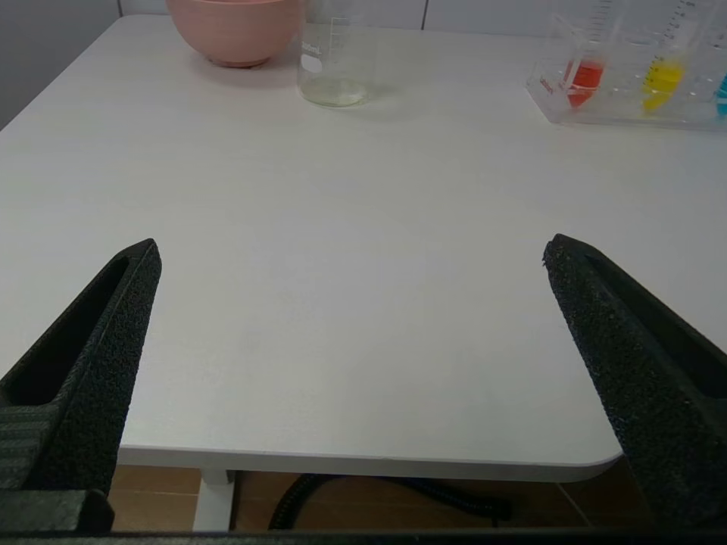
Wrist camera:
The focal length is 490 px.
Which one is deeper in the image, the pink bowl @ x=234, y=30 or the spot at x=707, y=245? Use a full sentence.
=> Out of the spot at x=707, y=245 and the pink bowl @ x=234, y=30, the one further from the camera is the pink bowl @ x=234, y=30.
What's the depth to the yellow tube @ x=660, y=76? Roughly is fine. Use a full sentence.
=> The camera's distance to the yellow tube @ x=660, y=76 comes out to 47 cm.
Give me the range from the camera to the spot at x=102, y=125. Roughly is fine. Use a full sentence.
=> Measured from the camera, the spot at x=102, y=125 is 39 cm away.
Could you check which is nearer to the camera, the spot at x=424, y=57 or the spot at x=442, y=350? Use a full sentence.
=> Of the spot at x=424, y=57 and the spot at x=442, y=350, the shallower in depth is the spot at x=442, y=350.
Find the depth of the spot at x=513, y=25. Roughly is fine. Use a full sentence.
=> The spot at x=513, y=25 has a depth from the camera of 66 cm.
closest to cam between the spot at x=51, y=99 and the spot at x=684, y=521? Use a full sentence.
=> Of the spot at x=51, y=99 and the spot at x=684, y=521, the camera is closer to the spot at x=684, y=521.
